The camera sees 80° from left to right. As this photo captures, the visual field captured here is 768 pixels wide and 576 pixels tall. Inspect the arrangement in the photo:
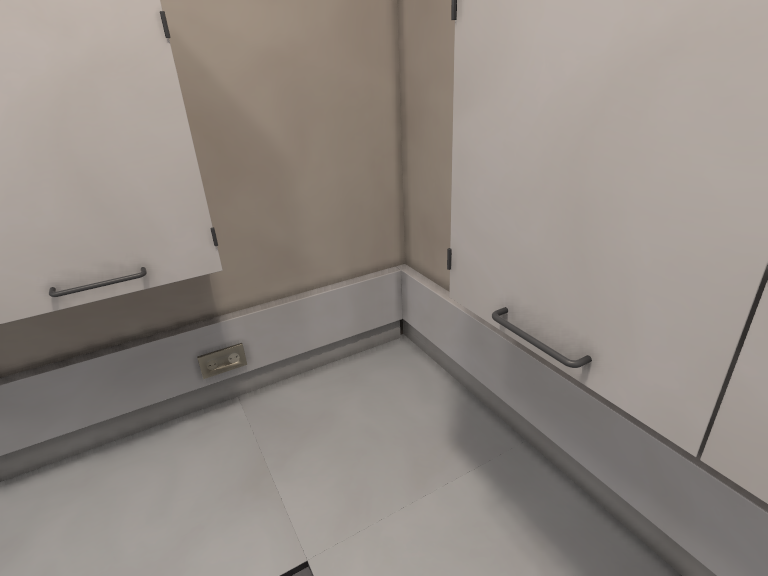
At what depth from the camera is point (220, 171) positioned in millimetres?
1334

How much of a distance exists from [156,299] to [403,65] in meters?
1.067

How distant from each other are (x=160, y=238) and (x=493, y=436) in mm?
1084

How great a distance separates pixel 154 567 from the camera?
108.9cm

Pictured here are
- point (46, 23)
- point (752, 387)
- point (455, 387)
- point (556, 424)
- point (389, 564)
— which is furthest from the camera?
point (455, 387)

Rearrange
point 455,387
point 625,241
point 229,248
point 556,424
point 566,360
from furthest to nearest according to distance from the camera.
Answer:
1. point 455,387
2. point 229,248
3. point 556,424
4. point 566,360
5. point 625,241

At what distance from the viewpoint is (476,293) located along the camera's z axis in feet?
2.803

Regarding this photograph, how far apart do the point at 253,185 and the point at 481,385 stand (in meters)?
0.976

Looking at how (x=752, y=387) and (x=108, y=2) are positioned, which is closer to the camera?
(x=752, y=387)

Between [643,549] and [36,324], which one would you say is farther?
[36,324]

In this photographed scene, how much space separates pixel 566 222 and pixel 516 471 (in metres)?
0.904

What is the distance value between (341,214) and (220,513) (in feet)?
3.206

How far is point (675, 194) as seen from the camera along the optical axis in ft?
1.612

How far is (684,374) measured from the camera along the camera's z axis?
1.760 ft

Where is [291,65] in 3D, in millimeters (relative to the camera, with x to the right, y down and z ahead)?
(-269, -646, 1321)

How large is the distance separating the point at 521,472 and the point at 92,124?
4.338 ft

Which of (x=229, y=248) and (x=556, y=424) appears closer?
(x=556, y=424)

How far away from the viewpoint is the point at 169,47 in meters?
0.875

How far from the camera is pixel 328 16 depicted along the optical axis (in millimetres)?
1320

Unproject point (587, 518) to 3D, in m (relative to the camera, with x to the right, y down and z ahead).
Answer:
(0.514, 0.582, 1.148)

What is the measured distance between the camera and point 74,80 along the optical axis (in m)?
0.824

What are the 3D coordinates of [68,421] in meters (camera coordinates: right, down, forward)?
(-0.934, 0.395, 1.346)

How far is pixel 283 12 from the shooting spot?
49.56 inches
